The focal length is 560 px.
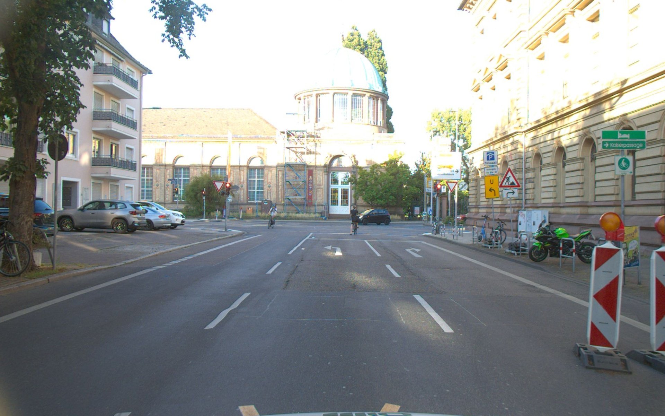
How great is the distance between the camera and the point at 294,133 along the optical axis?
7194cm

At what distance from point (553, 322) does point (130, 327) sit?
19.1 feet

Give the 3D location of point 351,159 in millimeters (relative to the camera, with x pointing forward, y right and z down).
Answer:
(71305, 1656, -5434)

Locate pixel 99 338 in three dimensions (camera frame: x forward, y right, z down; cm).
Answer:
(680, -290, 155)

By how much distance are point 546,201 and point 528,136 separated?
4282 millimetres

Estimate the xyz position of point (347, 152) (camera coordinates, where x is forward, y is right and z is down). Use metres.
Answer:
(71.96, 1.20, -6.38)

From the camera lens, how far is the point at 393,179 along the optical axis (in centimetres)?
6666

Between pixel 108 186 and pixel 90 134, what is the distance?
4001 mm

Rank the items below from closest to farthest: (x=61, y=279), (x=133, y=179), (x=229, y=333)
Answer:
(x=229, y=333), (x=61, y=279), (x=133, y=179)

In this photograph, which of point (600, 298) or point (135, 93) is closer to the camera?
point (600, 298)

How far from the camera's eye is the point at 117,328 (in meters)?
7.38

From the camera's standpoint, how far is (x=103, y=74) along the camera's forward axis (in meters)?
34.1

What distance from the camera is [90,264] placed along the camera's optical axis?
1555 centimetres

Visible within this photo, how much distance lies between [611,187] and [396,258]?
9.11m

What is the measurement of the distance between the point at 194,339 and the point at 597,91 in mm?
20554

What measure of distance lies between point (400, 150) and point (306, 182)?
12.8 meters

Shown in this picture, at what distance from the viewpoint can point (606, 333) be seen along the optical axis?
5.88 meters

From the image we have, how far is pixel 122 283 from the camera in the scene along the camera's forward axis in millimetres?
11908

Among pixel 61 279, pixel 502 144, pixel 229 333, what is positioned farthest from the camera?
pixel 502 144

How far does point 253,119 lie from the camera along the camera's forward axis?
77978mm

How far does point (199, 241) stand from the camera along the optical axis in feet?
87.6

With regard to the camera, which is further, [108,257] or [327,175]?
[327,175]

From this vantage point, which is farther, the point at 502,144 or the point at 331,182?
the point at 331,182
